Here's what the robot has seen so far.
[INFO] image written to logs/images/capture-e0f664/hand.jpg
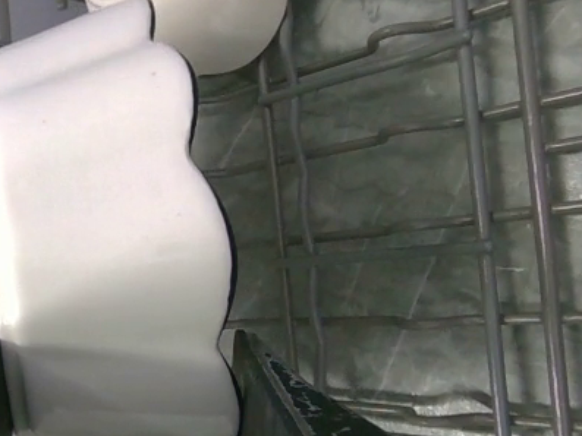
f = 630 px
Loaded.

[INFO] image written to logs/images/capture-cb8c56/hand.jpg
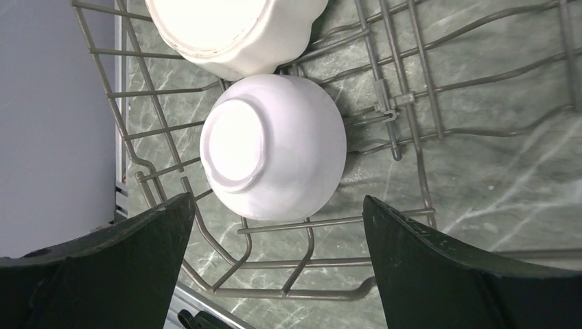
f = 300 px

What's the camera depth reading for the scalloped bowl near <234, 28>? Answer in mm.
182 mm or so.
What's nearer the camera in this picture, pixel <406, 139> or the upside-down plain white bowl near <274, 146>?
The closer one is the upside-down plain white bowl near <274, 146>.
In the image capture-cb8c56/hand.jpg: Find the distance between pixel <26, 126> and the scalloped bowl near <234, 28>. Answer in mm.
The distance is about 265 mm.
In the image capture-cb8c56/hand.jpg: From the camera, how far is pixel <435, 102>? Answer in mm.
198 mm from the camera.
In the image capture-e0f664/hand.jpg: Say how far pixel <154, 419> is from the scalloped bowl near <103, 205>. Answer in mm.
Estimated: 45 mm.
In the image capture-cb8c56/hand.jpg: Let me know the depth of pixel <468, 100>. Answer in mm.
Pixel <468, 100> sits about 191 mm away.
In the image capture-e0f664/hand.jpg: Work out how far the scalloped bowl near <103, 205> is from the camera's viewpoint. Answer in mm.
121 mm, roughly.
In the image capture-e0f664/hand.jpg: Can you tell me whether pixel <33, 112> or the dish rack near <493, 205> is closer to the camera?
pixel <33, 112>
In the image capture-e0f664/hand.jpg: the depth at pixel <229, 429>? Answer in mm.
About 128 mm from the camera.
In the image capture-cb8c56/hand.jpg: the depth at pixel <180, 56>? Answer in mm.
Around 268 mm.
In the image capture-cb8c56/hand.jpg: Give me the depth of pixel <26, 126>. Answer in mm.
Looks like 298 mm.
